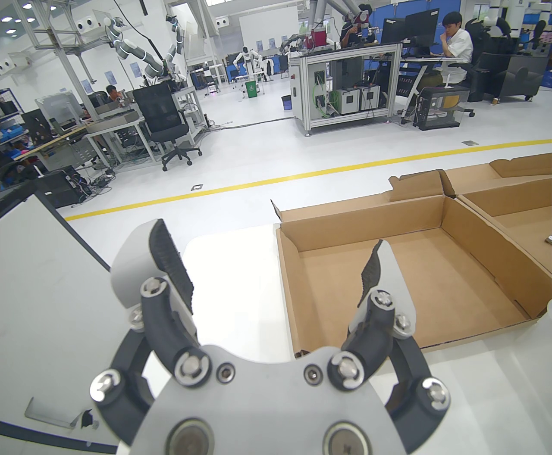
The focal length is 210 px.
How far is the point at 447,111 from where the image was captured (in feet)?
7.748

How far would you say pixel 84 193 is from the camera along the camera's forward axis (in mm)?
2677

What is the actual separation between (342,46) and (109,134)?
12.420 ft

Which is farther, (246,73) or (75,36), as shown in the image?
(246,73)

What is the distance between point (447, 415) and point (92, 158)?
461.3cm

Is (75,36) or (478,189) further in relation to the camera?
(75,36)

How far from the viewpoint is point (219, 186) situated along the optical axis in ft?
7.337

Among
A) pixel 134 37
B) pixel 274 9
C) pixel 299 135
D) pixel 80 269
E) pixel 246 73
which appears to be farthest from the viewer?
pixel 246 73

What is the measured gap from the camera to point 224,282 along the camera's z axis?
0.390 m

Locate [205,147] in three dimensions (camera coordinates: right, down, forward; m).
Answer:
(-1.042, -1.360, 3.331)

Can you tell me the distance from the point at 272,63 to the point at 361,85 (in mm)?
4263

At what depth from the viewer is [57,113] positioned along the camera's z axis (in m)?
2.725

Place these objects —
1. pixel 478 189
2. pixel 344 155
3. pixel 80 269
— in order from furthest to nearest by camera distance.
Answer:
1. pixel 344 155
2. pixel 80 269
3. pixel 478 189

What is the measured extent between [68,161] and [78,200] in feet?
2.386

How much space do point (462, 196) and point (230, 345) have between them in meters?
0.461

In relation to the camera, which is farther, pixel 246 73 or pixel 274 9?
pixel 246 73

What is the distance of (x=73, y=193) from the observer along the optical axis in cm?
255.2

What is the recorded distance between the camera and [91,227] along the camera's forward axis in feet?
6.785

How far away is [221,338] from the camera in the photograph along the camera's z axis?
306mm

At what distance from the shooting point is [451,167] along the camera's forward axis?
1.777 meters

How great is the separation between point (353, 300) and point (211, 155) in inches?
121.54

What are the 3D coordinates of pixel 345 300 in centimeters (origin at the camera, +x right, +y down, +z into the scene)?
(11.7, 10.6, 31.3)

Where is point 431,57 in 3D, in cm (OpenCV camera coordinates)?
(192.8, -205.5, 222.9)
